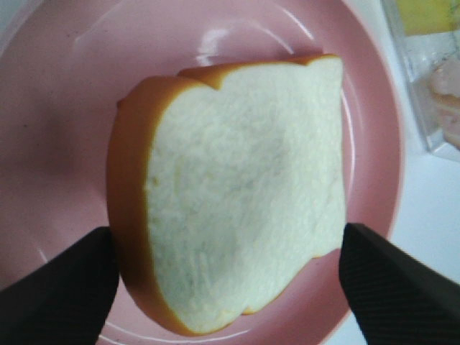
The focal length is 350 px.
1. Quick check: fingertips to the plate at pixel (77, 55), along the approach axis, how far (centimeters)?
4.7 cm
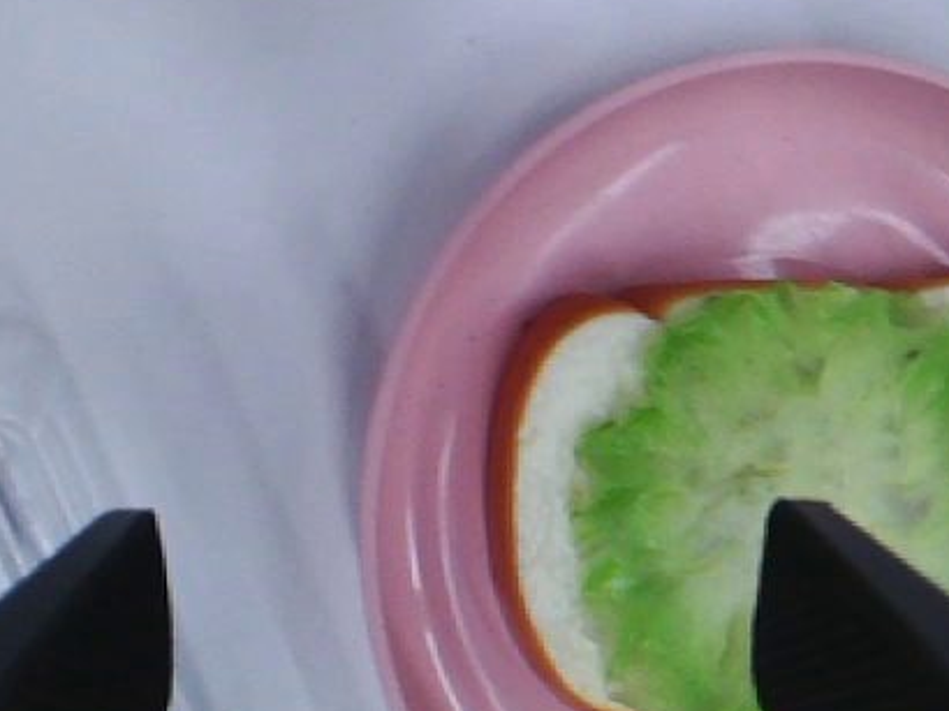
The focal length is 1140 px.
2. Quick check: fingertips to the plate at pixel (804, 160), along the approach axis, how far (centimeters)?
16.4 cm
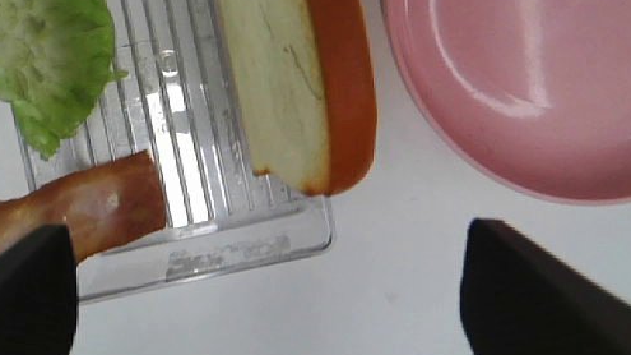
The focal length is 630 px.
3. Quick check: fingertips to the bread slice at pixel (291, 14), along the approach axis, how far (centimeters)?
10.9 cm
